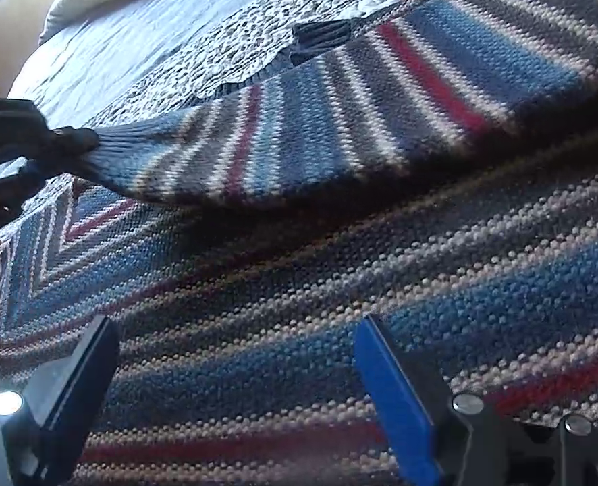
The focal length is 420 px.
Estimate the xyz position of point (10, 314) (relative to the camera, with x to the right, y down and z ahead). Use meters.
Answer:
(-0.252, 0.069, 0.299)

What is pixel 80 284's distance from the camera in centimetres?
26.9

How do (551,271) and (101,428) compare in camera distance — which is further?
(101,428)

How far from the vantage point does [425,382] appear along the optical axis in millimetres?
89

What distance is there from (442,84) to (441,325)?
12.1cm

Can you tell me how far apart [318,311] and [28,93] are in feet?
3.709

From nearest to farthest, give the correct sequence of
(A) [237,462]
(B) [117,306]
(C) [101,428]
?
(A) [237,462]
(C) [101,428]
(B) [117,306]

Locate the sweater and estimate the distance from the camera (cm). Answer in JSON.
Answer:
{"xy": [291, 390], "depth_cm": 16.1}

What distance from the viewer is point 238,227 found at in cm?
22.0

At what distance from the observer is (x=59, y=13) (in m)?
1.049

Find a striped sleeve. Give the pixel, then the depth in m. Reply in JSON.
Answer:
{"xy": [335, 127], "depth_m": 0.211}

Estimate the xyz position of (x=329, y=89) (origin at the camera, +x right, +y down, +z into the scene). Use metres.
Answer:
(0.020, -0.092, 0.237)

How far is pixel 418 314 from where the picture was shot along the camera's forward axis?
6.02 inches

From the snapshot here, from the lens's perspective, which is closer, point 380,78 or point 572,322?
point 572,322

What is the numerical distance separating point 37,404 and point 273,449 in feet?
0.337

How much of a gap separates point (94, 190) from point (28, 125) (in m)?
0.164

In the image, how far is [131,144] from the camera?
10.17 inches

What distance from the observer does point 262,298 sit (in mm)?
190

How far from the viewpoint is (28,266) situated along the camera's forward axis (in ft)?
1.073
